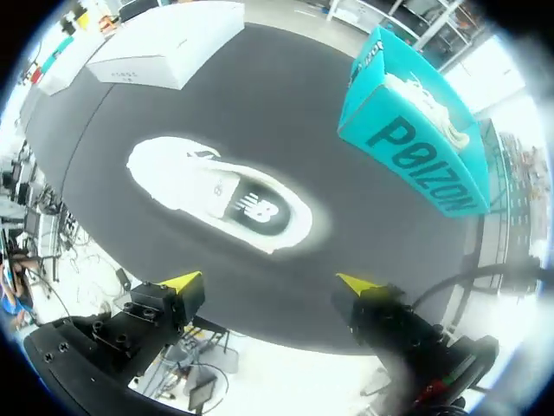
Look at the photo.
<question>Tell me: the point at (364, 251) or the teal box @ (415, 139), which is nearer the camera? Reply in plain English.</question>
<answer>It looks like the teal box @ (415, 139) is nearer.</answer>
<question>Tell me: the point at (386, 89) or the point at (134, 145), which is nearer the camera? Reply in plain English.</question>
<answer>It looks like the point at (386, 89) is nearer.</answer>
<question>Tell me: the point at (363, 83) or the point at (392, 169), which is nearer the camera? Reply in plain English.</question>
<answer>It looks like the point at (363, 83) is nearer.</answer>
